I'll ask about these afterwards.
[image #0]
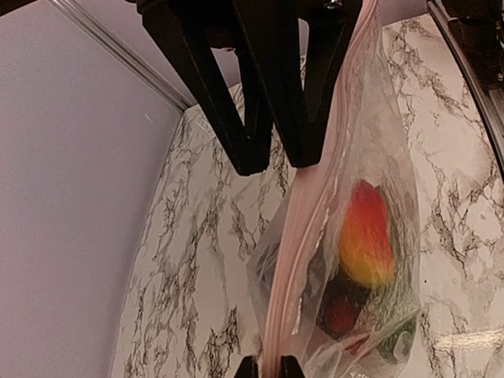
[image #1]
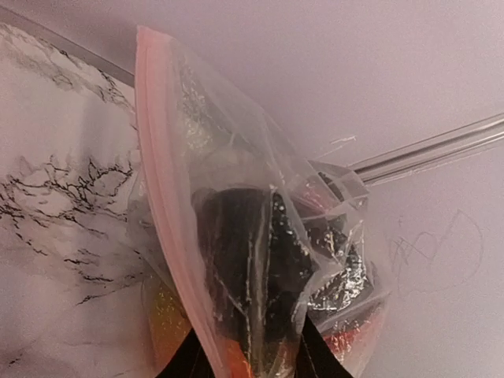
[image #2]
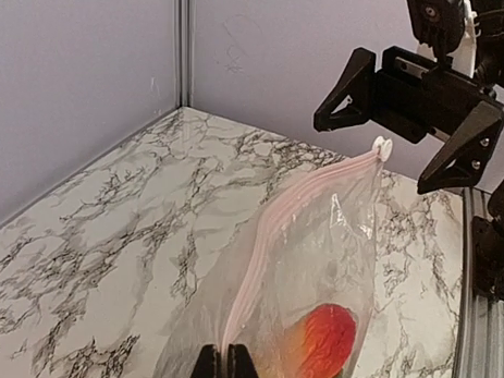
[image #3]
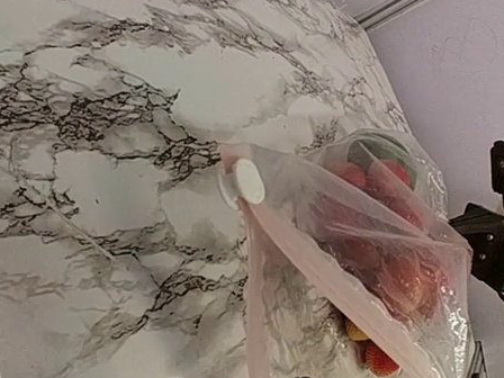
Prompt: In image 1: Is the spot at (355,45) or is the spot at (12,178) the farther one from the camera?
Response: spot at (355,45)

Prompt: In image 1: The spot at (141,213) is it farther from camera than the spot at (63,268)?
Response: yes

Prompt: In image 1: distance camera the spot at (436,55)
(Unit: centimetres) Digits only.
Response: 19.3

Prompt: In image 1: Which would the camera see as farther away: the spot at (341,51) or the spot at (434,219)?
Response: spot at (434,219)

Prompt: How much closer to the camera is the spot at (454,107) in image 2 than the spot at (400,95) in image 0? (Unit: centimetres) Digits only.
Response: 20.6

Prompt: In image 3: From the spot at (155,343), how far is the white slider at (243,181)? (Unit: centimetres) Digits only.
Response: 9.0

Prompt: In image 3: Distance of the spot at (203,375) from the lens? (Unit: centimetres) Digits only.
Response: 17.0

